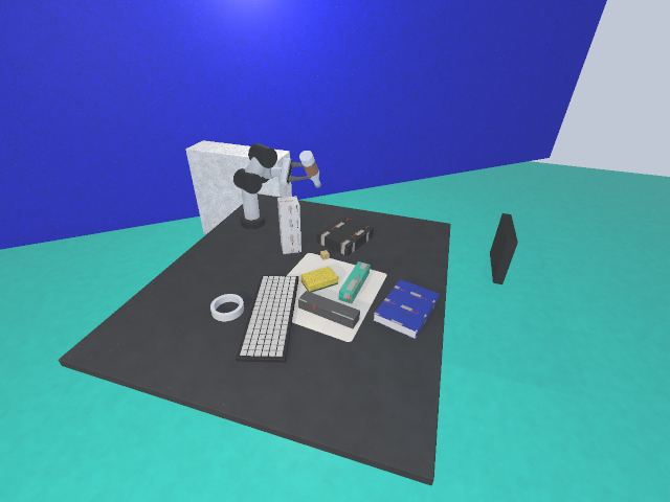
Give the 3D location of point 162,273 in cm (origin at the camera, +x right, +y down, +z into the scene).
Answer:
(-60.4, 7.9, 124.7)

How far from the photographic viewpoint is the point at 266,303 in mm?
1102

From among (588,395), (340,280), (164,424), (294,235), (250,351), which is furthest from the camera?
(588,395)

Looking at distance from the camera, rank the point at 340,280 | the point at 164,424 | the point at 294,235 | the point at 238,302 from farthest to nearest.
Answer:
the point at 164,424 > the point at 294,235 > the point at 340,280 > the point at 238,302

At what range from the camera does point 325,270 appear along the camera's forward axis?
1.228m

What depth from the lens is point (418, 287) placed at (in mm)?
1168

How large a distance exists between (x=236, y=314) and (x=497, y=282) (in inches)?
85.98

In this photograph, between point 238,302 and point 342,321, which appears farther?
point 238,302

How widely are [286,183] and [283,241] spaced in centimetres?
45.7

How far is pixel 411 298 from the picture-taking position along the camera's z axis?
44.08 inches

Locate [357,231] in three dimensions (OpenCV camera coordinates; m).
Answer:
(0.090, -0.078, 1.426)

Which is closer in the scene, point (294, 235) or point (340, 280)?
point (340, 280)

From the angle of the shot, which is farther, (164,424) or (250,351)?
(164,424)

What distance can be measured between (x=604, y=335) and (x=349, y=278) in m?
2.018

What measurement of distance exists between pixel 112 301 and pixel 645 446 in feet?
10.184

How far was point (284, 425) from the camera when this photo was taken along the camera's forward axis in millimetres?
798

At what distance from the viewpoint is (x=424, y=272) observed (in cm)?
128.4

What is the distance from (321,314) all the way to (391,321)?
20.7cm

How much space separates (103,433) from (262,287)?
4.009 ft

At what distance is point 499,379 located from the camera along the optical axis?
1.955m

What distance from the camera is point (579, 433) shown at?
1.708 meters

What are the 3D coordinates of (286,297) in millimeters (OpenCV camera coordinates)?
(-155, 148, 1131)

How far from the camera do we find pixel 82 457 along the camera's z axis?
156.9 centimetres
